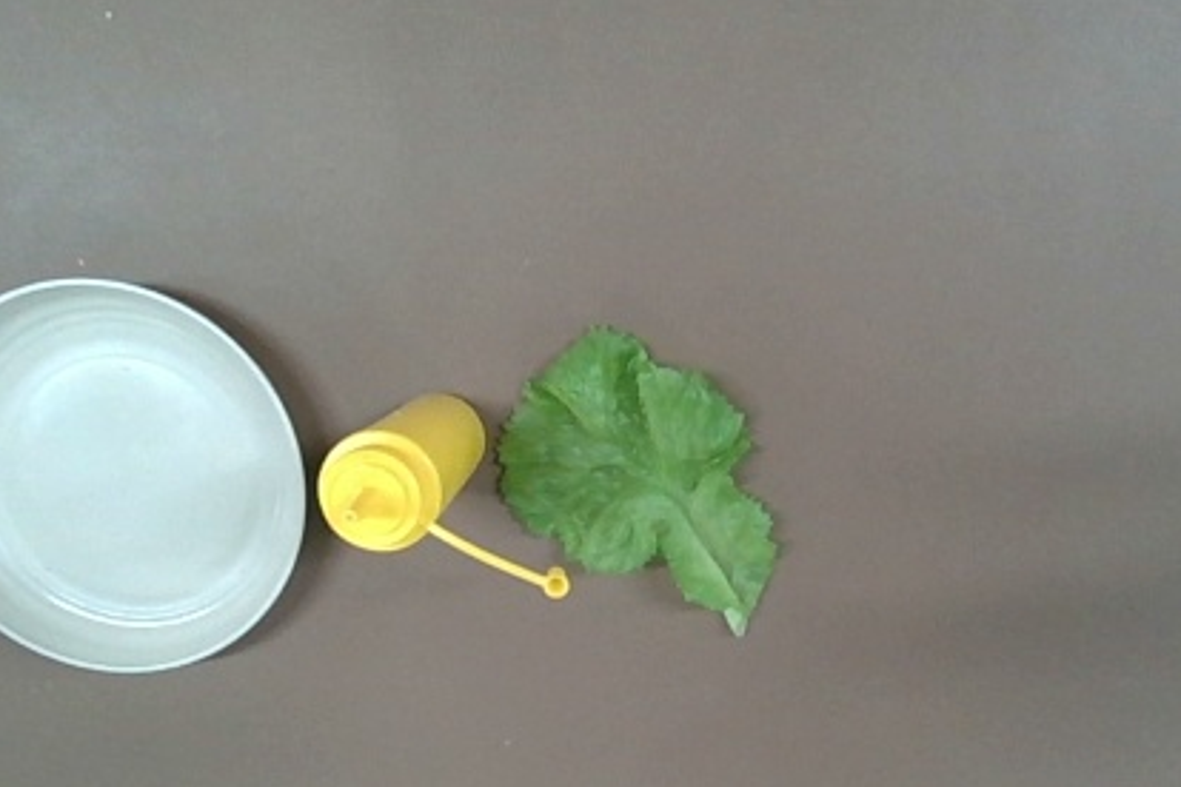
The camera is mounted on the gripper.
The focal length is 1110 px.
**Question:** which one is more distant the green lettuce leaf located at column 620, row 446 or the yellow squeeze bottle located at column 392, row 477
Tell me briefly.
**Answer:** The green lettuce leaf is more distant.

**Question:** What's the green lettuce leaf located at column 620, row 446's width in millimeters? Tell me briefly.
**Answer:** Close to 143 millimeters.

